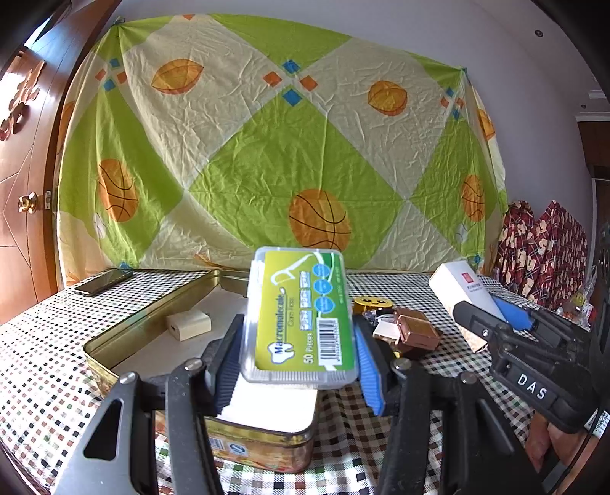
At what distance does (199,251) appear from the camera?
521mm

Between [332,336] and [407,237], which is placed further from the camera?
[407,237]

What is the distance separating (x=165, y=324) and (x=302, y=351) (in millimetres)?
234

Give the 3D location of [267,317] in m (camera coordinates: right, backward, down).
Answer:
(-0.014, -0.103, 0.026)

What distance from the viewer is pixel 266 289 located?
11.4 cm

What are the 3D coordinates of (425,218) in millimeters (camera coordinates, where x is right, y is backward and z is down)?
(361, -583, -119)

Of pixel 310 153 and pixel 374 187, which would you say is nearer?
pixel 310 153

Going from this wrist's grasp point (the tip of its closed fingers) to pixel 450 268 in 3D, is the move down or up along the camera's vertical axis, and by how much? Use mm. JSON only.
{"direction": "up", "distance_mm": 28}

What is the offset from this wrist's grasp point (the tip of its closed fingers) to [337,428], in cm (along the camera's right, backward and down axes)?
(3.0, -1.3, 9.4)

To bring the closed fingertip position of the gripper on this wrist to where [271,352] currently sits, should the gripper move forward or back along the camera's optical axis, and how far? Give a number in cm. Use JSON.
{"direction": "back", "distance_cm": 3.8}

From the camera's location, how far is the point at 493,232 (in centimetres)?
67.0

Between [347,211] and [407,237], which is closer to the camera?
[347,211]

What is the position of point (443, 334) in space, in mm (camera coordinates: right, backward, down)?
(219, -289, 112)

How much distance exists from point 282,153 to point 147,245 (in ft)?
1.258

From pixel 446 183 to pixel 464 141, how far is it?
0.652ft

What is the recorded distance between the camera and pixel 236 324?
0.102 m

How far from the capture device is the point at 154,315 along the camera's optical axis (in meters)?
0.231

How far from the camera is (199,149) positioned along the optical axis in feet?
1.466

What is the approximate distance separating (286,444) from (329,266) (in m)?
0.102

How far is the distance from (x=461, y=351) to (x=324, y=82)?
0.630 meters

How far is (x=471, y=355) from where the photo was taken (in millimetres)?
228

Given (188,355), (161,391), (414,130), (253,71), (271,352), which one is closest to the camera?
(161,391)

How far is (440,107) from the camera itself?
0.525 meters

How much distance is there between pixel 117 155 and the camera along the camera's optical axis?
0.400 metres

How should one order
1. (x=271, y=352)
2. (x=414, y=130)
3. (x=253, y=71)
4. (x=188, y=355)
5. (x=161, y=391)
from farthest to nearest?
(x=414, y=130), (x=253, y=71), (x=188, y=355), (x=271, y=352), (x=161, y=391)

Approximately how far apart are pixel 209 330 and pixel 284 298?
0.203 metres

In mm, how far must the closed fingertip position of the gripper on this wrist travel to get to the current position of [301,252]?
39
